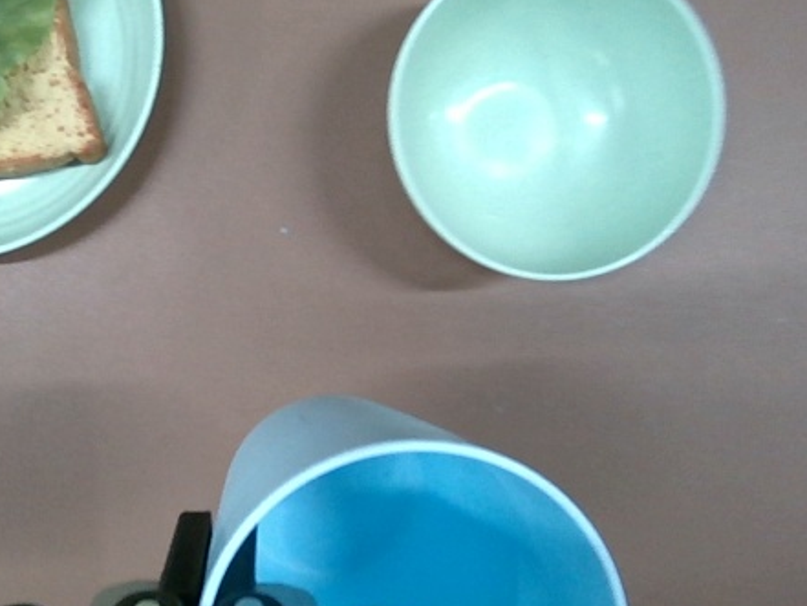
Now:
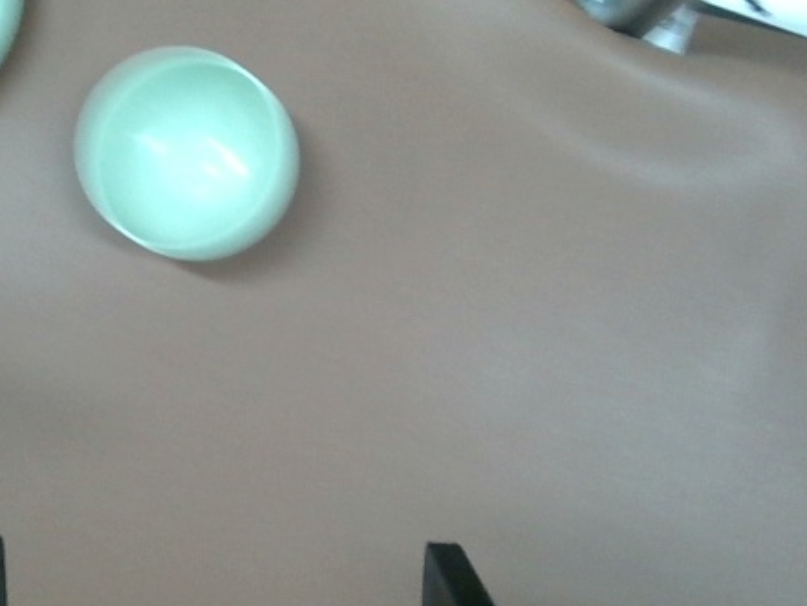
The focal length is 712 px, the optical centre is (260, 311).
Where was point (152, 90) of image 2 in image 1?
[428, 41]
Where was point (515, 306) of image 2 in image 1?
out of view
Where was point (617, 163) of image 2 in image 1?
out of view
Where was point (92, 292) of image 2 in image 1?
[417, 361]
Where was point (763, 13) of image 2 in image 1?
out of view
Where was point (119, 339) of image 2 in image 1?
[480, 411]
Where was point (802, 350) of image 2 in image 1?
out of view
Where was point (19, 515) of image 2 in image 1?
out of view
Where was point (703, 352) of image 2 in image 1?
out of view
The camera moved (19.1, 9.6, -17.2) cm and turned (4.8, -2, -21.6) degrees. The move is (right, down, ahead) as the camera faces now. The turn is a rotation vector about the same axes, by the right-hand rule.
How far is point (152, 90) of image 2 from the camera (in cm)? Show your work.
Match in image 1: (428, 41)
Lens distortion: small
Without the rotation = (428, 41) rotated by (-4.8, 2, 21.6) degrees = (526, 187)
Shift in x = 526 - 152 = 374 px
Pixels from centre = 526 - 260 = 266 px
Depth = (focal length * move right - pixels from centre * move ahead) / shift = (712 * 19.1 - 266 * (-17.2)) / 374 = (13599.2 - (-4575.2)) / 374 = 18174.4 / 374 = 48.6 cm
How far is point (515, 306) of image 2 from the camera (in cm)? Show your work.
Match in image 1: out of view, so can't triangulate
Depth ≈ 50.6 cm
